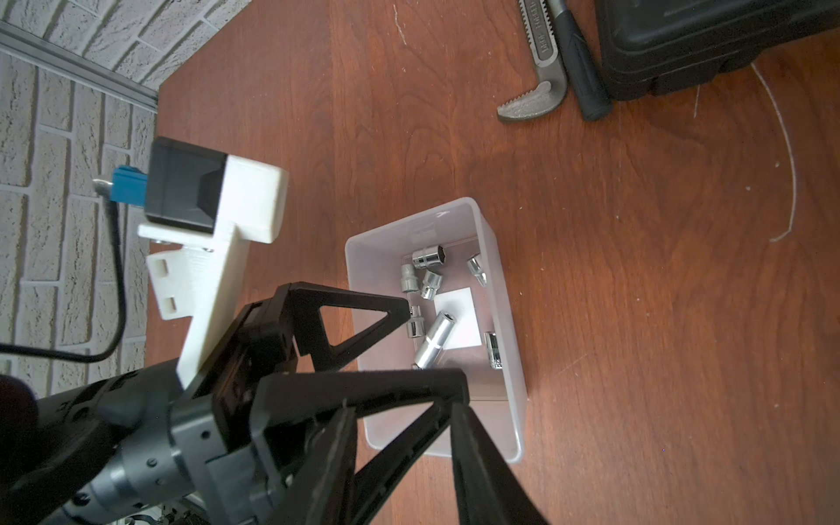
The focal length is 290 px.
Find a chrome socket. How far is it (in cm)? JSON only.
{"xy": [427, 257], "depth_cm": 25.6}
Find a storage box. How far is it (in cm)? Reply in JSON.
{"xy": [377, 268], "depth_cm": 25.6}
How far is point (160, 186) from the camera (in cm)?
11.3
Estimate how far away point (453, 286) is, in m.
0.26
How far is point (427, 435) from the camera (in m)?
0.13
